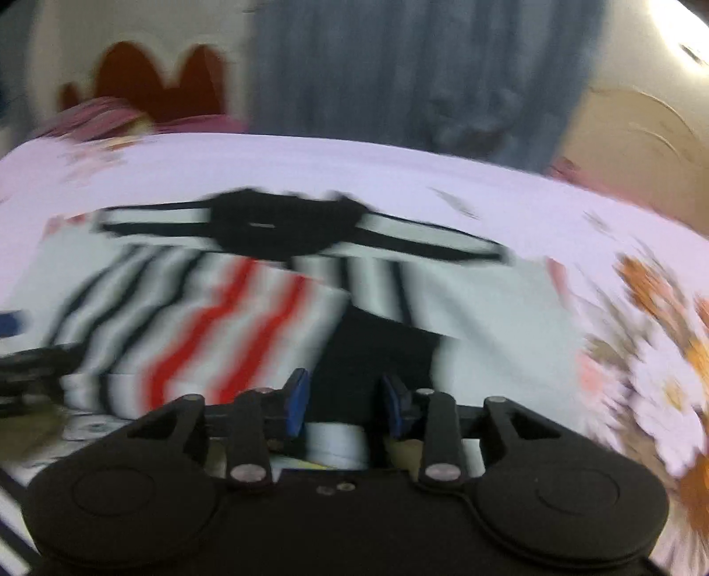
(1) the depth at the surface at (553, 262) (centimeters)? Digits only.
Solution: 23.5
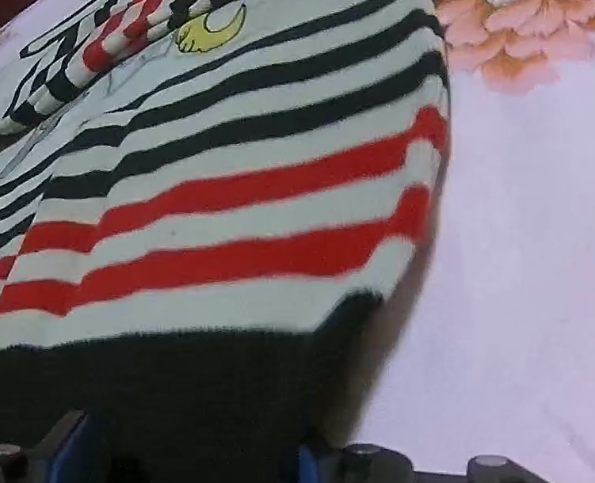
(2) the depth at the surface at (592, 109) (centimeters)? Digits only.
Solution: 16.6
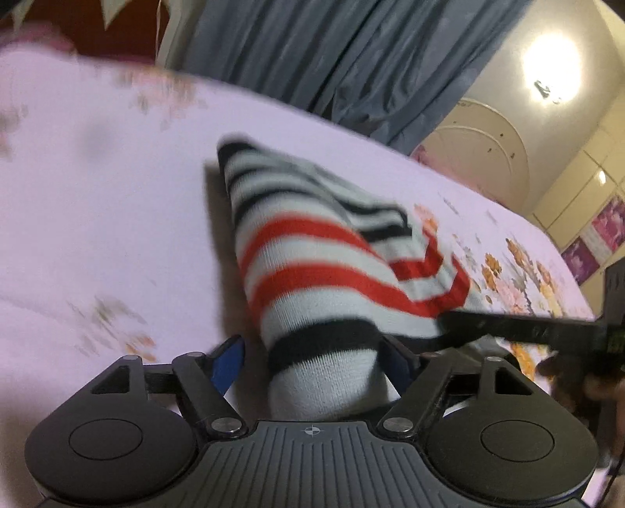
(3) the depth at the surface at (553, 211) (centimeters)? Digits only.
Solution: 221.9
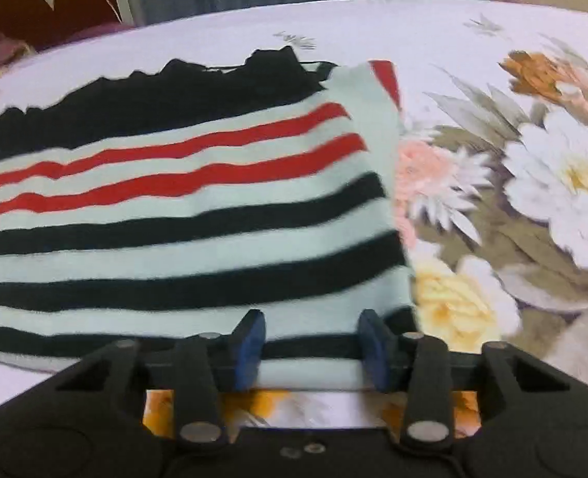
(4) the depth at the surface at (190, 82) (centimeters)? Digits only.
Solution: 30.9
